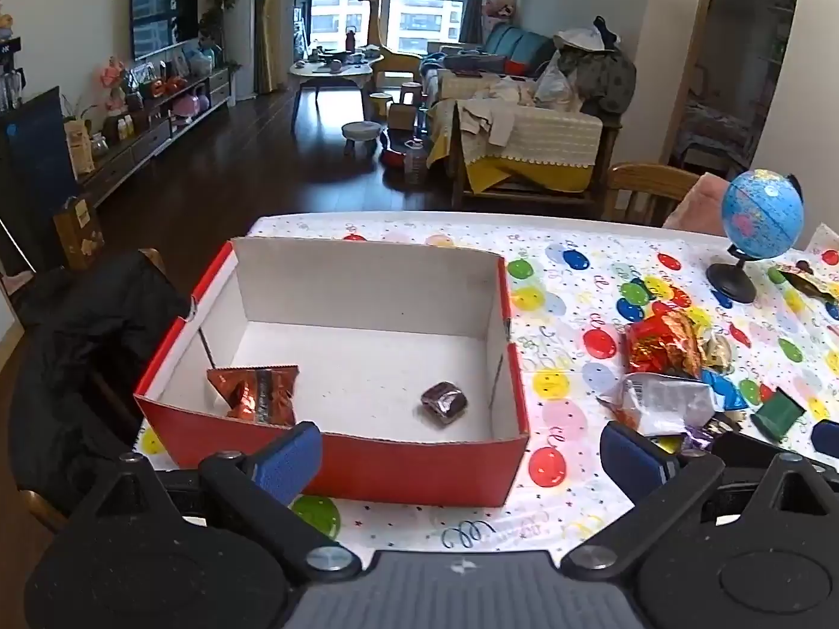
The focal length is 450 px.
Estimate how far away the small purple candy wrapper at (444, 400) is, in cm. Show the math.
Physical size ≈ 3.6 cm
Opposite edges: (431, 387), (459, 415)
Apparent size = √((459 − 431)² + (415 − 387)²) = 40 px
Depth = focal length × physical size / apparent size = 450 × 3.6 / 40 = 40.5 cm
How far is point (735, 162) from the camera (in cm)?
289.1
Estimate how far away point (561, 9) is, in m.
2.664
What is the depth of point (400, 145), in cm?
264.5
